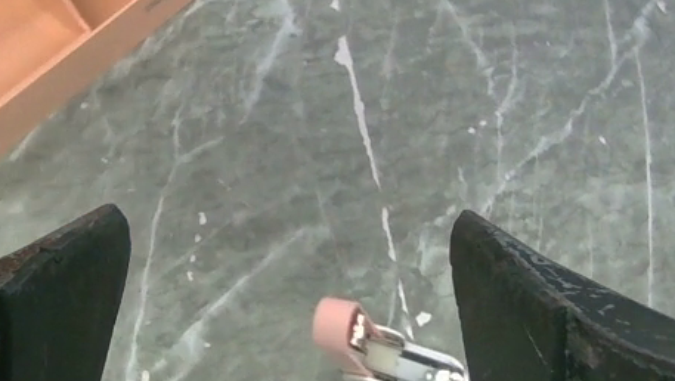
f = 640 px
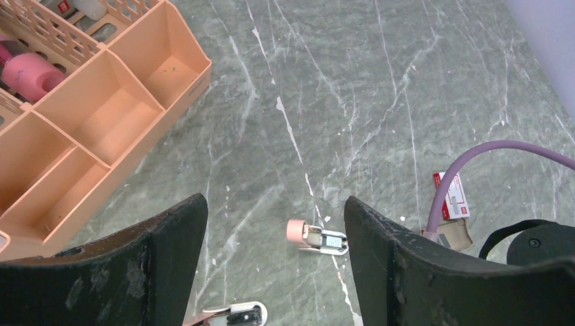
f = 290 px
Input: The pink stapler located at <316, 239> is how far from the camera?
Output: Approximately 13.3 inches.
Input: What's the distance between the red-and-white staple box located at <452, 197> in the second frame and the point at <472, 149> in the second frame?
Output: Approximately 3.7 inches.
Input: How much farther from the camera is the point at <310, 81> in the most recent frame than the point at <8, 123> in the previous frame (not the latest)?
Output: 5.0 inches.
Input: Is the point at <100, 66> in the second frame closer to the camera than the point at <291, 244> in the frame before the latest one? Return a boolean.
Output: True
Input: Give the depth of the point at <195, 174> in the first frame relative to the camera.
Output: Approximately 13.5 inches.
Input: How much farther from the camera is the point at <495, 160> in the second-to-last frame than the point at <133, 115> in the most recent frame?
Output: 3.1 inches.
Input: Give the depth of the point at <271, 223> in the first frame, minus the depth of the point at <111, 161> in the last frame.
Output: 2.0 inches.
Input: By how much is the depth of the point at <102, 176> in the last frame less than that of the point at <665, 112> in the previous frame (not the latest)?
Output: 5.7 inches.
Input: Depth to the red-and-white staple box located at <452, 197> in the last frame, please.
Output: Approximately 16.5 inches.
